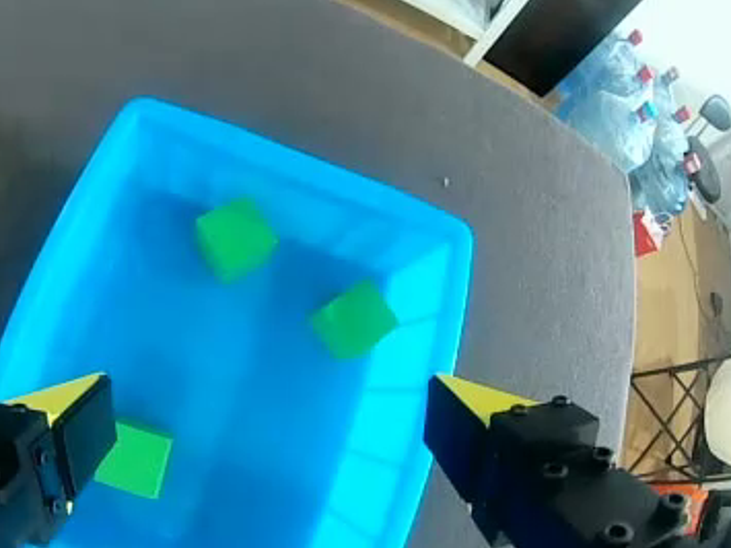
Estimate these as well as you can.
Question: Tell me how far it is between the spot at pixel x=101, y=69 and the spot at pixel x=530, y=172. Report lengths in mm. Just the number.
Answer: 332

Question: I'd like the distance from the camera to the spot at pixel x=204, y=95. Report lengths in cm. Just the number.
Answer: 24.8

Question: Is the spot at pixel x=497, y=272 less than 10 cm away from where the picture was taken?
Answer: No.

